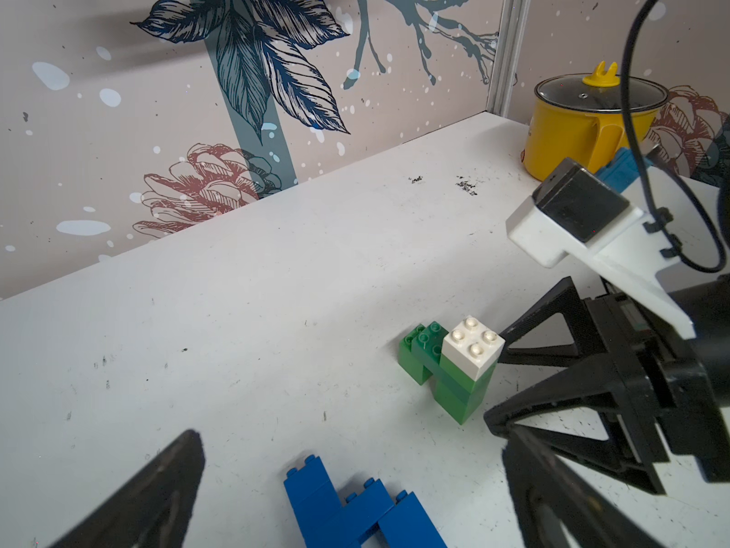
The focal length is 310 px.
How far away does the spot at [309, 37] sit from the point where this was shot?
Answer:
52.5 centimeters.
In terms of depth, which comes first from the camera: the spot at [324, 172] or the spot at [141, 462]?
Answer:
The spot at [141, 462].
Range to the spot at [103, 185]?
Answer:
46.7 centimeters.
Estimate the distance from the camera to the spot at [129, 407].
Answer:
31.7 centimeters.
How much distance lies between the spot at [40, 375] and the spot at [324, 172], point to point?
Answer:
54.0 centimeters.
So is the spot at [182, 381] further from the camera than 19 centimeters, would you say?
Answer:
Yes.
